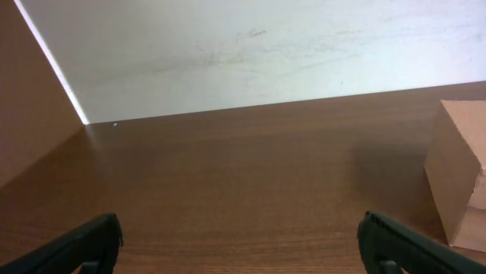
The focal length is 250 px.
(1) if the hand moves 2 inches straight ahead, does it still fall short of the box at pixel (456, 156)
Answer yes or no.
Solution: yes
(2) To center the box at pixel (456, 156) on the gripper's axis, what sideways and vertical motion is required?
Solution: right 8.4 inches, then down 2.1 inches
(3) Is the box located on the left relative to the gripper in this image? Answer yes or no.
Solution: no
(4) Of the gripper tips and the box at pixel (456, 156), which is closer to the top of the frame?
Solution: the box at pixel (456, 156)
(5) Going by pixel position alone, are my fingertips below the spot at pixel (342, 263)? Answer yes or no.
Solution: no
